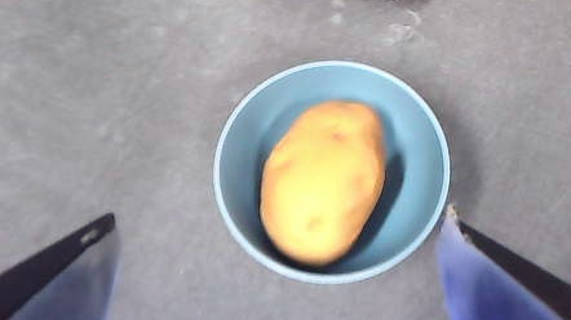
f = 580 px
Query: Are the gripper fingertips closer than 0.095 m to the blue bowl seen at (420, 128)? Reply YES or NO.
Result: NO
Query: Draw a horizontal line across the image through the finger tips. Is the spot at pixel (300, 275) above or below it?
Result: below
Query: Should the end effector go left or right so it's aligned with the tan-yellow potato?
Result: right
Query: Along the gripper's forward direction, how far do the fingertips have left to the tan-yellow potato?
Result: ~0.147 m
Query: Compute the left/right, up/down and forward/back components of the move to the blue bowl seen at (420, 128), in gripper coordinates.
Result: right: 0.077 m, then down: 0.047 m, then forward: 0.176 m
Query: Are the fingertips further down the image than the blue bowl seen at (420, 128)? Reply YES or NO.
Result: YES
